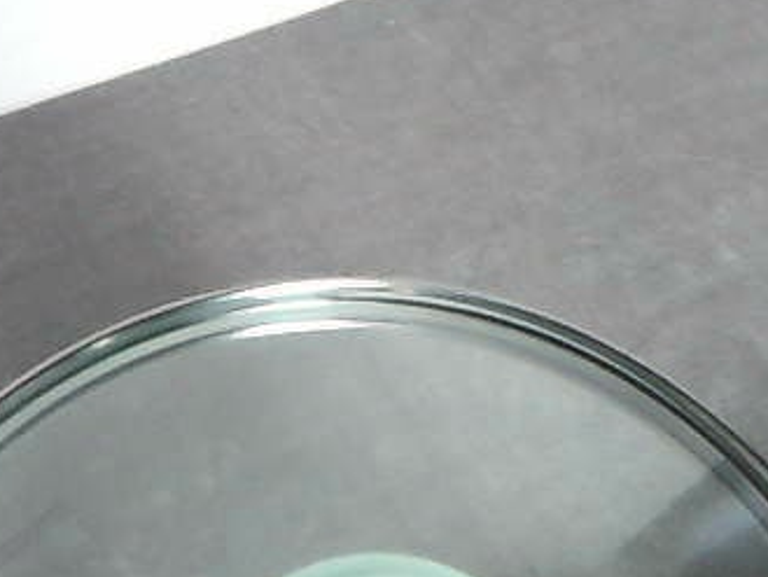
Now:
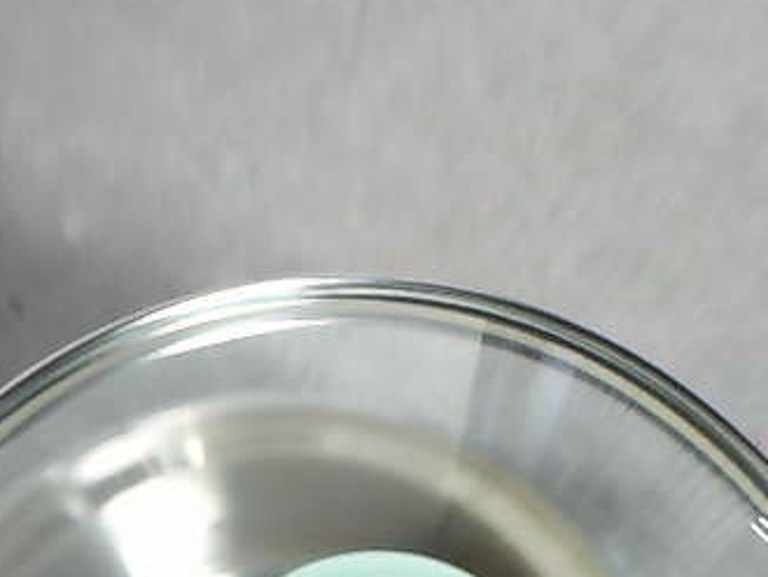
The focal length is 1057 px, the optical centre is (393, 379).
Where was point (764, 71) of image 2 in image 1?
out of view
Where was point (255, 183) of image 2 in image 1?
out of view
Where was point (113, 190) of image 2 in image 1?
out of view
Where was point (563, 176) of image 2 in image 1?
out of view
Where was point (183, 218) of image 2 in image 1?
out of view
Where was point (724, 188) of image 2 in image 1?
out of view
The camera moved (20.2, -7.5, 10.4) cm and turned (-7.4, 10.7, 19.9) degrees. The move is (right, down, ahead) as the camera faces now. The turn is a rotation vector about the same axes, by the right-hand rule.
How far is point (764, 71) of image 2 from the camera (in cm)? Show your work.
Same point in image 1: out of view, so can't triangulate
Depth ≈ 46.1 cm
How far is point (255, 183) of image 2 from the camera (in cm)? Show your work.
Same point in image 1: out of view, so can't triangulate
Depth ≈ 41.0 cm
